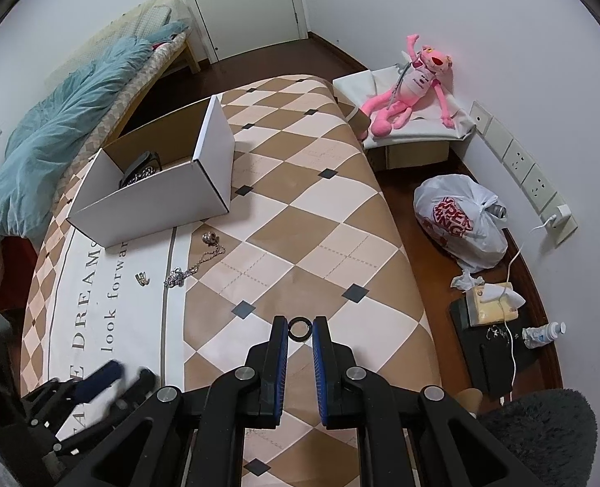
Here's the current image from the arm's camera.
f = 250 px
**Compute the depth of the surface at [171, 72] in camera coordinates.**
I'd say 1815 mm.

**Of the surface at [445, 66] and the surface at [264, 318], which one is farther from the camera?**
The surface at [445, 66] is further.

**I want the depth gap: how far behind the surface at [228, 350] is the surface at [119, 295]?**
The gap is 40 mm.

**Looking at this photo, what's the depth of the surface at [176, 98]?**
1519 mm, roughly.

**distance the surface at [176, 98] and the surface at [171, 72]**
Roughly 719 mm.

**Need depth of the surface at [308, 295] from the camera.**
Around 183 mm.

